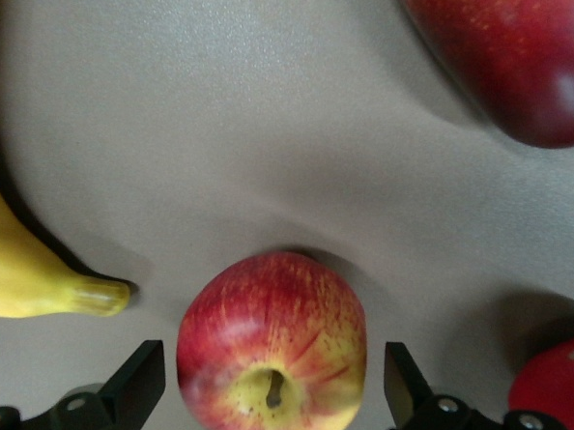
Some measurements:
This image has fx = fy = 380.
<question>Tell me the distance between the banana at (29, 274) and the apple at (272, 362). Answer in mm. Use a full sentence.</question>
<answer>In the real scene, the banana at (29, 274) and the apple at (272, 362) are separated by 122 millimetres, point to point.</answer>
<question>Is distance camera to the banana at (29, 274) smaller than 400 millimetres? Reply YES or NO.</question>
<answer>YES.</answer>
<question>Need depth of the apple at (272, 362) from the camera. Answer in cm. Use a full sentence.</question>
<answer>From where the picture was taken, the apple at (272, 362) is about 12.0 centimetres away.</answer>
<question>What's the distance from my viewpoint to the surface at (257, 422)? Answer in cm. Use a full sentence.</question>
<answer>From the viewpoint of this photo, the surface at (257, 422) is 12.7 centimetres away.</answer>
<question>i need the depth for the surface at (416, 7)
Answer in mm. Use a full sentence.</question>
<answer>The depth of the surface at (416, 7) is 118 millimetres.</answer>
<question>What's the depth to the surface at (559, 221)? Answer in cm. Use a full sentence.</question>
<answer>In this image, the depth of the surface at (559, 221) is roughly 15.9 centimetres.</answer>
